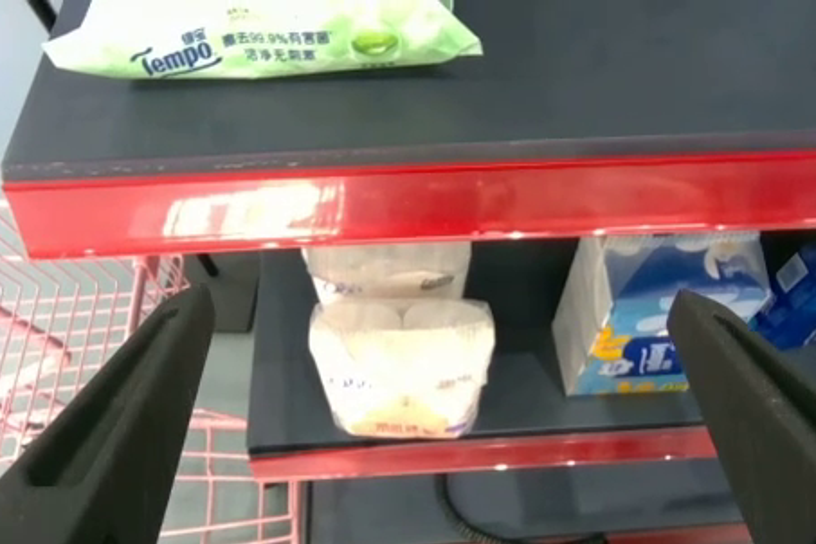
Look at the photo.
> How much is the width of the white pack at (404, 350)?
5.9 inches
